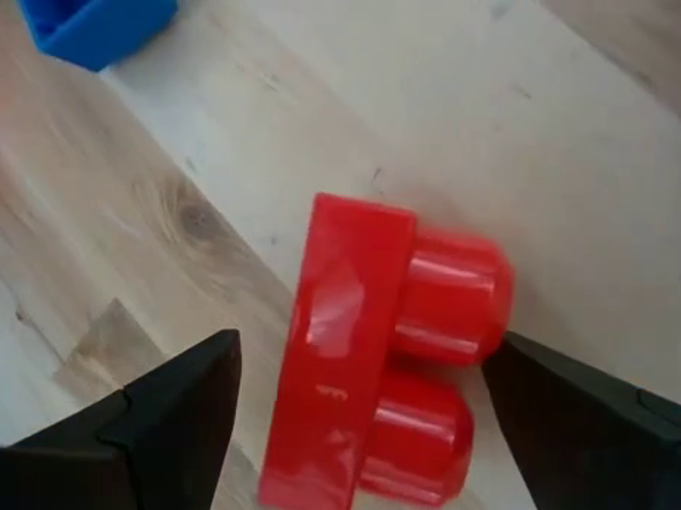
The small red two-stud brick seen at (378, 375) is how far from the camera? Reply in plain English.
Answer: Approximately 88 mm.
